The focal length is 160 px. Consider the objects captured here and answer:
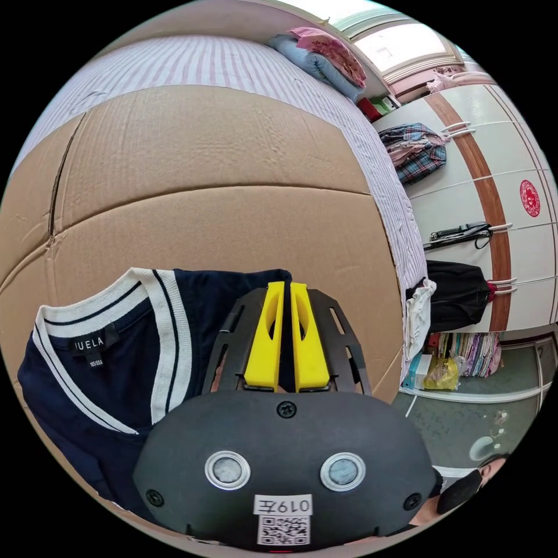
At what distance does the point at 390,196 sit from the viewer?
67.7 cm

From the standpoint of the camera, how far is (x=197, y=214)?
0.18 m

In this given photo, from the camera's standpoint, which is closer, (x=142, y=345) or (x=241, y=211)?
(x=142, y=345)

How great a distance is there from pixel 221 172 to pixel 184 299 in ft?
0.61

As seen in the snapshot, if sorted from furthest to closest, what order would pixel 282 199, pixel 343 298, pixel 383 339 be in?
pixel 383 339
pixel 343 298
pixel 282 199

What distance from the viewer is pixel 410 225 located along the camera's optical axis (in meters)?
0.82

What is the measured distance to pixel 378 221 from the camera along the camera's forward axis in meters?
0.46

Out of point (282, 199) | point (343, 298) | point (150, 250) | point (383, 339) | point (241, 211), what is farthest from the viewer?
point (383, 339)

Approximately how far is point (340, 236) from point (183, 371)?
0.37m

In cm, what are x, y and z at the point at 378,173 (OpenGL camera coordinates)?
(49.3, 55.8, -63.8)

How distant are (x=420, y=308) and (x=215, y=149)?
953 mm

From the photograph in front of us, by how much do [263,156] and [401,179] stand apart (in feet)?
6.17

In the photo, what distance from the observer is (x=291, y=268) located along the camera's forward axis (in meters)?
0.26

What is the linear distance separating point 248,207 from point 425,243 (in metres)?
2.14

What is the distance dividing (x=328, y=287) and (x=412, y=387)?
266.2 centimetres

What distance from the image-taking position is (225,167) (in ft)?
0.67

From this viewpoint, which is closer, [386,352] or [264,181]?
[264,181]

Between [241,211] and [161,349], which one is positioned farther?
[241,211]

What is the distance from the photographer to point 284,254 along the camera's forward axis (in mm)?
252

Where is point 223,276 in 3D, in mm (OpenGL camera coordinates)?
(-69, 8, -186)

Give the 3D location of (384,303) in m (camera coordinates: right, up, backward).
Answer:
(0.307, -0.062, -0.430)

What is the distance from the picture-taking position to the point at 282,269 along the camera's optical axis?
9.29 inches

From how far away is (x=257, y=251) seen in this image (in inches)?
8.93
